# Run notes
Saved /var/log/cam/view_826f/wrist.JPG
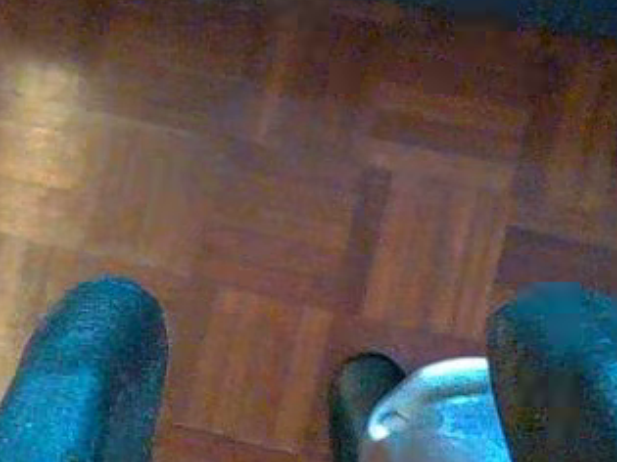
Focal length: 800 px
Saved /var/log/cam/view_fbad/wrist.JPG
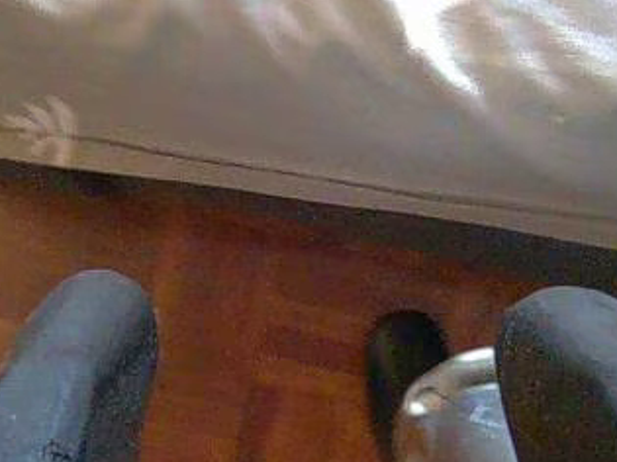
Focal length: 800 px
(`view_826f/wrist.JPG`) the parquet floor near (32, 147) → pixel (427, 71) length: 0.36 metres
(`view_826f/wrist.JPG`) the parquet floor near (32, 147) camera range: 0.70 metres
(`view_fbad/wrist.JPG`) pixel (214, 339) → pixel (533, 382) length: 0.60 metres
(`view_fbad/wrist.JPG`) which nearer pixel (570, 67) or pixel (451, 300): pixel (570, 67)
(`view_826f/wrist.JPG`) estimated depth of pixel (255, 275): 0.68 metres
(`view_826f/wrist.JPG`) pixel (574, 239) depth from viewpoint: 0.68 metres
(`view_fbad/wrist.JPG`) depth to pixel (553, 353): 0.09 metres
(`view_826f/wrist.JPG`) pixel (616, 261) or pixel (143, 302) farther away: pixel (616, 261)
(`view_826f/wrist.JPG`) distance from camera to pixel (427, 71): 0.69 metres
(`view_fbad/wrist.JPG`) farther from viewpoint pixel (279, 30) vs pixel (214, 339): pixel (214, 339)
